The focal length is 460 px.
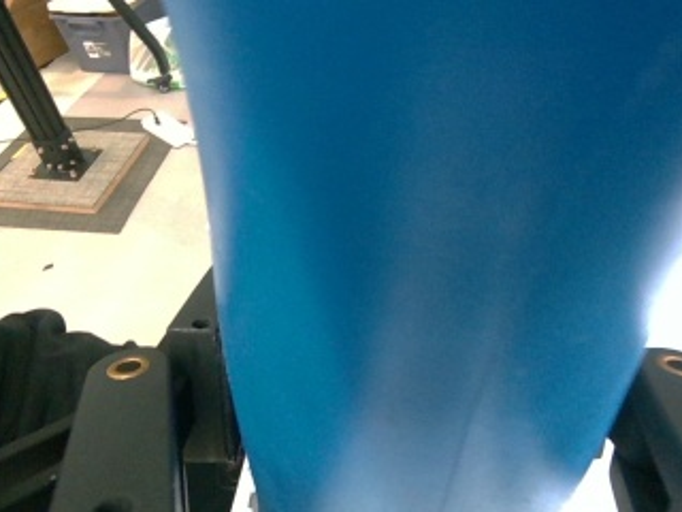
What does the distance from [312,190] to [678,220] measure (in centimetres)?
3.6

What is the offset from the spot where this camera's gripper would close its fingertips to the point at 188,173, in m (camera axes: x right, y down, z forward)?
(-0.537, -0.292, 1.488)

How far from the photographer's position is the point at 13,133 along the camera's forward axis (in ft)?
5.984

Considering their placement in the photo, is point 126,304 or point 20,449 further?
point 126,304

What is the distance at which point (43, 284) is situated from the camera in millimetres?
1247

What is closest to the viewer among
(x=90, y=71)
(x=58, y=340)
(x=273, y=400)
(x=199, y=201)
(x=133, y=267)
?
(x=273, y=400)

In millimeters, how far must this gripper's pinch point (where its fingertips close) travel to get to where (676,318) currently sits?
284

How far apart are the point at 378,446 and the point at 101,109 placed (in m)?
2.213

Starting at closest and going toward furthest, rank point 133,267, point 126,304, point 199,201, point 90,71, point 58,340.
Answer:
point 58,340 < point 126,304 < point 133,267 < point 199,201 < point 90,71

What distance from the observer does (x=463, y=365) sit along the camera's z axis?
0.053 meters

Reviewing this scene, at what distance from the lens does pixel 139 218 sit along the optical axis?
1.436m

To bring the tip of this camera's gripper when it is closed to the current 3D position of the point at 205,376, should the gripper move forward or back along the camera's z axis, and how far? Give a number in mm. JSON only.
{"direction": "back", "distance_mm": 32}

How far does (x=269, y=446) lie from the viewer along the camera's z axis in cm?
6.8

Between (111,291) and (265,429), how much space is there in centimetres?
130.4

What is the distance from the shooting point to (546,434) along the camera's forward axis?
0.063 metres

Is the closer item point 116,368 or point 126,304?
point 116,368

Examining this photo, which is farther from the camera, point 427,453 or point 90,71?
point 90,71

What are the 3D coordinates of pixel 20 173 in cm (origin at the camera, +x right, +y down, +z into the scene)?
(-112.9, -28.9, 160.1)

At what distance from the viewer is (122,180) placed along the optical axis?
1.579 metres

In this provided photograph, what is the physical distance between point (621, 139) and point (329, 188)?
0.081 feet

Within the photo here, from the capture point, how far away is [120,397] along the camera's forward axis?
0.066 m

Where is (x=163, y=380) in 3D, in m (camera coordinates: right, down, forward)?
(-0.027, 0.019, 0.071)

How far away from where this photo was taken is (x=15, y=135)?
71.46 inches

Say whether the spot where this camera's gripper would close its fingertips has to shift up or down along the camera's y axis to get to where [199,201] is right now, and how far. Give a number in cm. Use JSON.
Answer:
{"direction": "up", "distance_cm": 18.2}

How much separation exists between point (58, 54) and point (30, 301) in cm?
164.4

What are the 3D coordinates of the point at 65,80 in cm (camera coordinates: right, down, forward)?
(-129.3, -82.4, 213.4)
